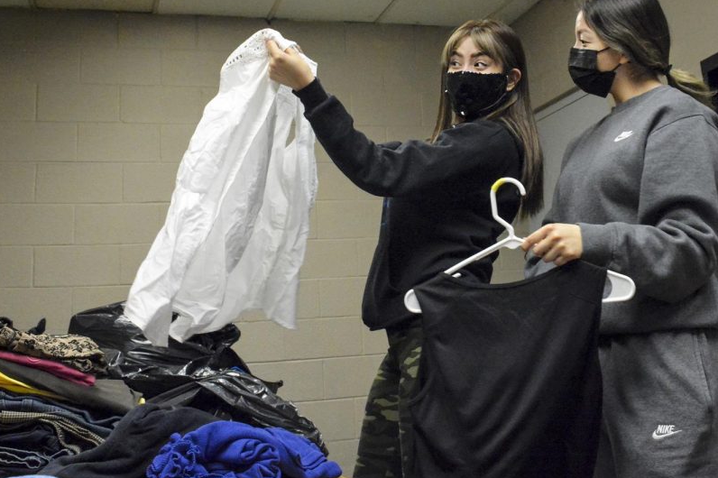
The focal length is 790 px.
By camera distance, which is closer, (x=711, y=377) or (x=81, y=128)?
(x=711, y=377)

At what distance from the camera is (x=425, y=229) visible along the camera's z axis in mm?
1713

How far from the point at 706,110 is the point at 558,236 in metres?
0.40

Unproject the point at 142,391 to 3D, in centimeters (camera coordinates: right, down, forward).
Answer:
(-56, 39, 202)

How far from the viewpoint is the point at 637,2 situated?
5.15 ft

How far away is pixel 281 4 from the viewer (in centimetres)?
381

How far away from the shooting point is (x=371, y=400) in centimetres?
174

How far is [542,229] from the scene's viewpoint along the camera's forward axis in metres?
1.42

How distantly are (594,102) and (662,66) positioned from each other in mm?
2062

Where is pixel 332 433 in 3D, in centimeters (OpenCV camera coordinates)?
(-13, 93, 378)

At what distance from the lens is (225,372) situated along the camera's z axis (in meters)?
2.01

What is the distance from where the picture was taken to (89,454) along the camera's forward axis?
4.94 feet

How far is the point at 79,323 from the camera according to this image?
8.09ft

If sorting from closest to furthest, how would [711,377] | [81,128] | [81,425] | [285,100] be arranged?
1. [711,377]
2. [81,425]
3. [285,100]
4. [81,128]

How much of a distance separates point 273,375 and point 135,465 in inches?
87.5

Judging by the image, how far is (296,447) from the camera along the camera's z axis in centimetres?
172

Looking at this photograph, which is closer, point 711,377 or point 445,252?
point 711,377

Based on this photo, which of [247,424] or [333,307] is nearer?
[247,424]

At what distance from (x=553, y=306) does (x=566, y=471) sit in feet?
0.97

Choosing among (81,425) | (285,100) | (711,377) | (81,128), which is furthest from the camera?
(81,128)

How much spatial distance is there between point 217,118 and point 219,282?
1.29 feet

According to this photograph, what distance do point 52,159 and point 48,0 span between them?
73cm

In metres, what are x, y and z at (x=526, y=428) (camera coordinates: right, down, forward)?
(0.29, 0.33, 1.39)
